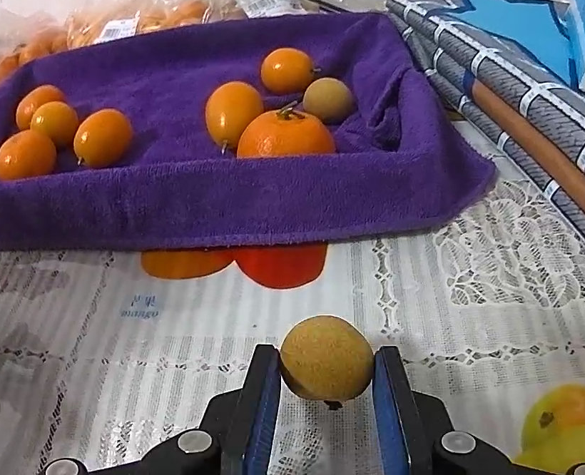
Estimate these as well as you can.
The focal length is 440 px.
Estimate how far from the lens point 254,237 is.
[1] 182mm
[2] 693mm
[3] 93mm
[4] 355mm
1
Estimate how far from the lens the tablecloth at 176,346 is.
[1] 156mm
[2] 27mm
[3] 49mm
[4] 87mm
1
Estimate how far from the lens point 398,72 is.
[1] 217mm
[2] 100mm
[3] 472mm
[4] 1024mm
1
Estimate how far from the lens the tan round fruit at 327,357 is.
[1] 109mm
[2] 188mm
1
